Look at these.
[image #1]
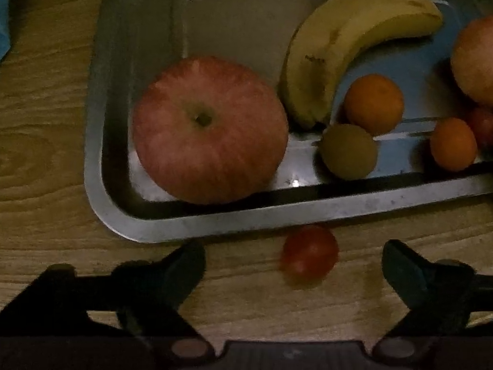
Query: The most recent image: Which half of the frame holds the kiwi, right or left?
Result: Right
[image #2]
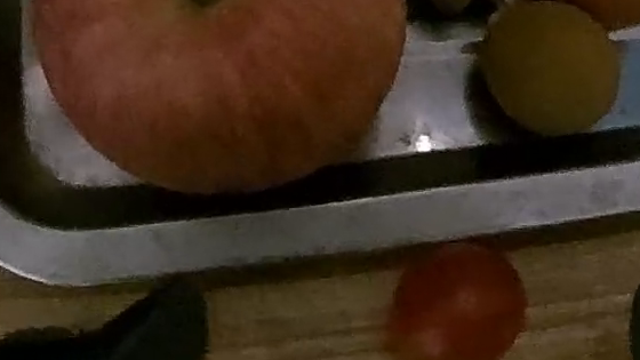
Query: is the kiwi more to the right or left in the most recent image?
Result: Right
